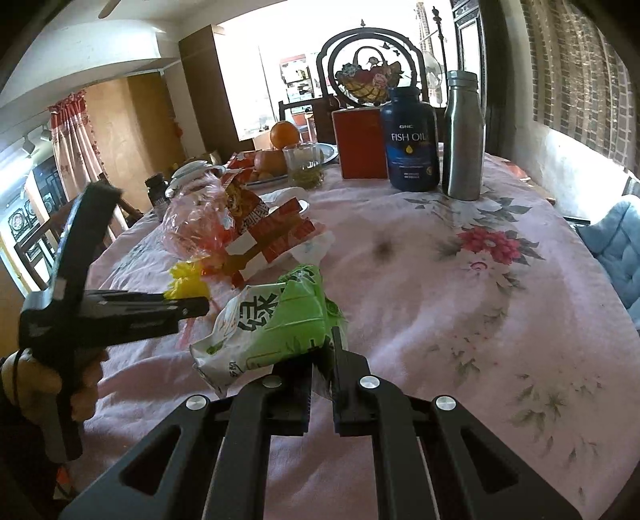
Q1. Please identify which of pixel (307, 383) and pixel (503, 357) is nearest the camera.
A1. pixel (307, 383)

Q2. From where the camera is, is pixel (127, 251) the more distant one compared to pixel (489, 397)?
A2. yes

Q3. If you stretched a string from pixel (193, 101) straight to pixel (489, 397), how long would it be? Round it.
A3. 287 cm

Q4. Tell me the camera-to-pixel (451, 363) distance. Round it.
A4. 15 cm

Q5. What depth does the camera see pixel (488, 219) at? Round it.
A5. 28 cm

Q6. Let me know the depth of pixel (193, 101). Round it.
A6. 181 cm

